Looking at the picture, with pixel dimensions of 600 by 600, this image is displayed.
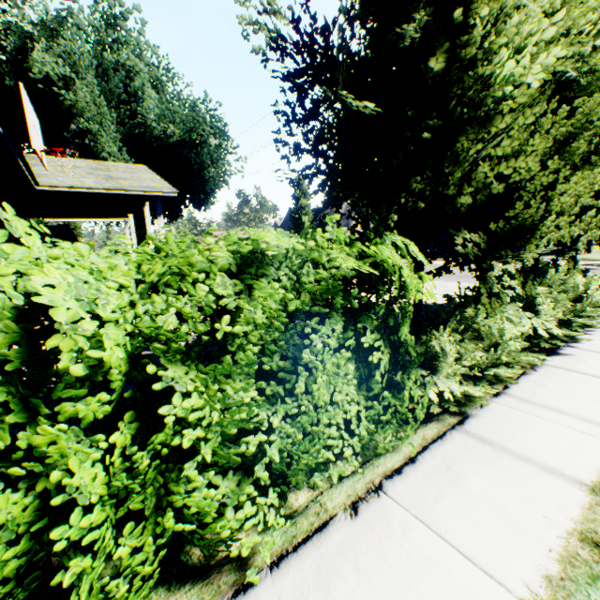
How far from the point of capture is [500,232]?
319 centimetres

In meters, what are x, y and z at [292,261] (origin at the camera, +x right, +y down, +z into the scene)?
(-0.05, -0.28, 2.20)

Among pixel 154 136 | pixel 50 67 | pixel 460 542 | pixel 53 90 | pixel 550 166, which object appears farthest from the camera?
pixel 154 136

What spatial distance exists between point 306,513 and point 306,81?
425 cm

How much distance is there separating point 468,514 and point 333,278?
2.12 metres

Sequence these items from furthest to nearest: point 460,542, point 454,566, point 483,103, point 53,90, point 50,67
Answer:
point 53,90 > point 50,67 > point 483,103 > point 460,542 > point 454,566

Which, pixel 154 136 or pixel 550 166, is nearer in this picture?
pixel 550 166

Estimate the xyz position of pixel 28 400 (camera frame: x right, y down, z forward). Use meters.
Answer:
(-1.18, 0.44, 1.31)

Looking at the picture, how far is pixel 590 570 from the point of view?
74.5 inches

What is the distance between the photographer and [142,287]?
159 cm

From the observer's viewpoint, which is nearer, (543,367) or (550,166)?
(550,166)

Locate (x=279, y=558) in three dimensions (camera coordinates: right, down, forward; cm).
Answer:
(-14, 179, 208)

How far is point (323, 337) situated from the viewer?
2.17m

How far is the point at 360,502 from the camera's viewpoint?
98.0 inches

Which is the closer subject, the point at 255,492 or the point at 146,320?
the point at 146,320

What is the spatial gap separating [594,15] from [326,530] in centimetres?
601

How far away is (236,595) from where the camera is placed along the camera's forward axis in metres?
1.87

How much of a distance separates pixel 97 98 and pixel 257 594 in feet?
95.1

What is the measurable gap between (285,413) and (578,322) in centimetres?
692

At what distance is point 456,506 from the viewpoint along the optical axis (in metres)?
2.40

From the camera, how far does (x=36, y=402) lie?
1.31m

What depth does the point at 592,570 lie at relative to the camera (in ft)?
6.21

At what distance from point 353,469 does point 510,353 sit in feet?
10.4
